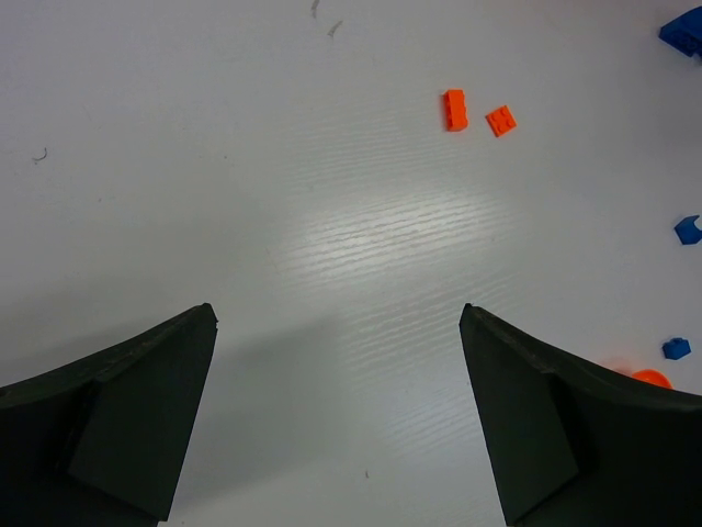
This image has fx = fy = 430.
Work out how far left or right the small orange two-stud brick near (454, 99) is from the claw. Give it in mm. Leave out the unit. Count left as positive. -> -70
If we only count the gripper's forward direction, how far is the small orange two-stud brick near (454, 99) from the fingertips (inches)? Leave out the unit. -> 6.6
